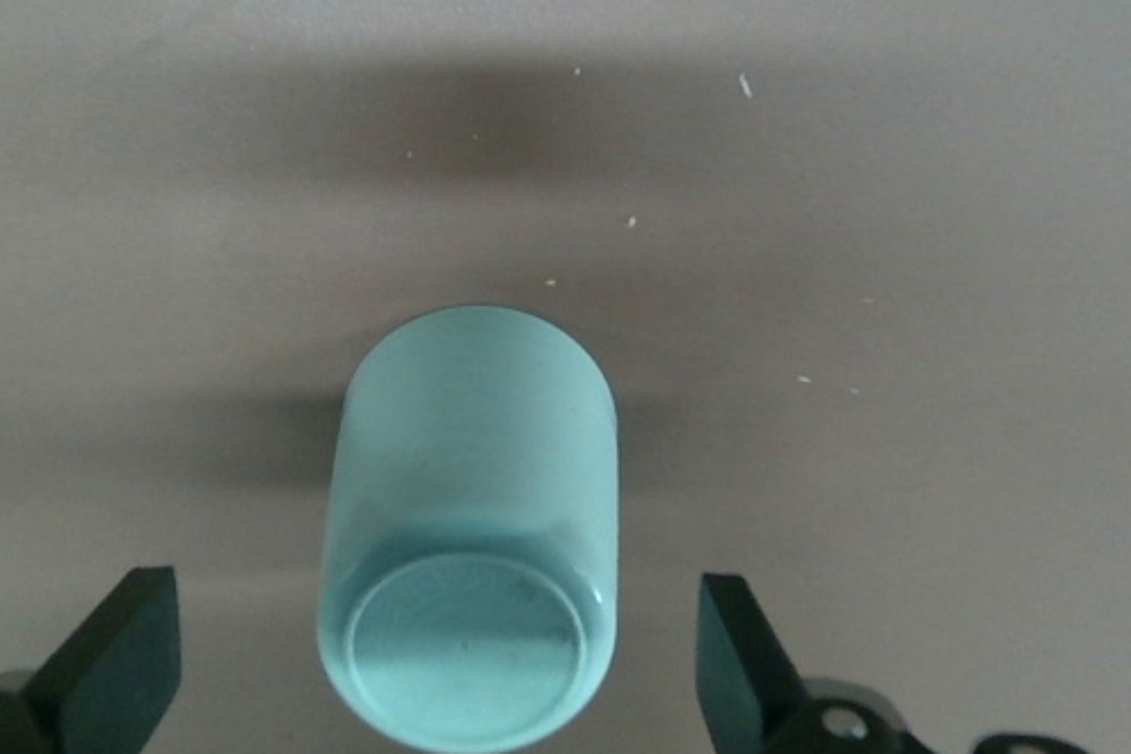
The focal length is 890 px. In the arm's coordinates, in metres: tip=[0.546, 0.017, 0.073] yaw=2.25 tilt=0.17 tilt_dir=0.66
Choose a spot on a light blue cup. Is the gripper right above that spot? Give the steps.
Light blue cup: at (467, 613)
Spot straight below the gripper: (447, 594)
Offset right in the picture ~ 0.003 m
Offset up in the picture ~ 0.002 m
Picture right, in the arm's axes = (cos(yaw), sin(yaw)) = (cos(2.25), sin(2.25)) = (-0.628, 0.778)
Picture up, in the arm's axes = (-sin(yaw), cos(yaw)) = (-0.778, -0.628)
Move = offset right * picture right + offset up * picture up = 0.003 * (-0.628, 0.778) + 0.002 * (-0.778, -0.628) = (-0.003, 0.001) m
Target = tip + move = (0.546, 0.017) + (-0.003, 0.001) = (0.543, 0.018) m
Length of the move = sqrt((-0.003)**2 + 0.001**2) = 0.003 m
Lined up (within 0.02 m)? 0.003 < 0.02, so yes
